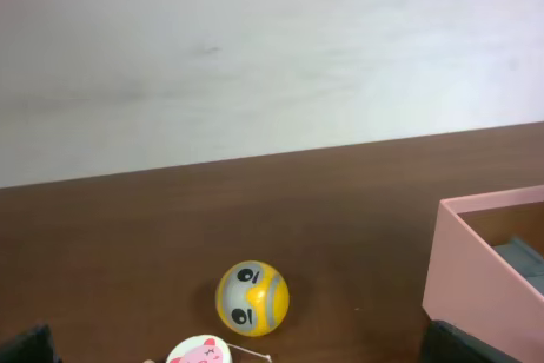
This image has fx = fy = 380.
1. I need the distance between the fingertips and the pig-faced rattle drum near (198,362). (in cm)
20.7
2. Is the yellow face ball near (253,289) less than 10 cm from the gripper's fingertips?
no
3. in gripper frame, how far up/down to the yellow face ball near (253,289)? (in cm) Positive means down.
10.5
